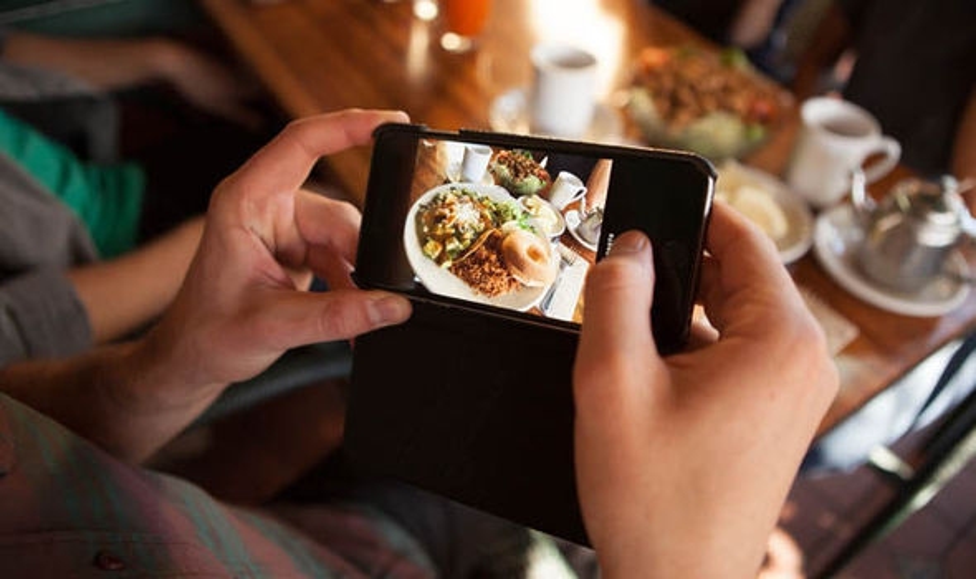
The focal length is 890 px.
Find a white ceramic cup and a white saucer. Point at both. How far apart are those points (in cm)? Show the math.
White ceramic cup: pixel (837, 149), depth ≈ 88.3 cm
White saucer: pixel (520, 119), depth ≈ 97.7 cm
Offset across the image ≈ 31.3 cm
Depth offset = 97.7 - 88.3 = 9.4 cm
Distance = √(offset across the image² + depth offset²) = √(31.3² + 9.4²) = 32.7 cm
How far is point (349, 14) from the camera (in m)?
1.140
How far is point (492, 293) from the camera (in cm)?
58.1
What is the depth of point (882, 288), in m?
0.838
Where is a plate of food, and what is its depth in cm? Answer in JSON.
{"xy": [702, 101], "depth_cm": 93.9}
